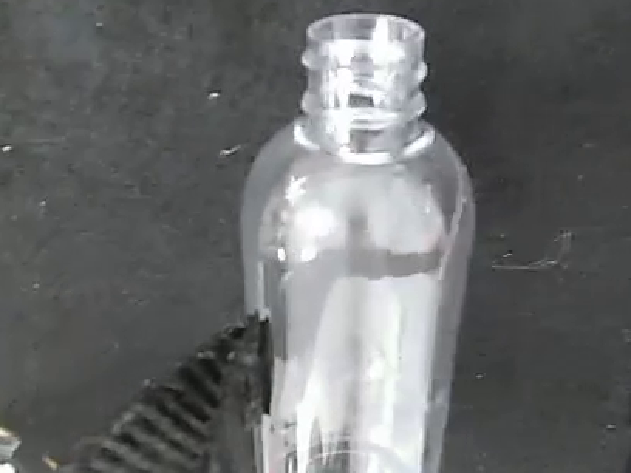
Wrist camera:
- estimated depth of the spot at pixel (562, 379): 6 inches
- camera-to-spot at pixel (143, 360) distance: 7 inches
- distance from the spot at pixel (573, 81) to the spot at pixel (562, 379): 3 inches
- the spot at pixel (573, 81) depth from viewpoint: 5 inches
- range to the spot at pixel (195, 33): 5 inches
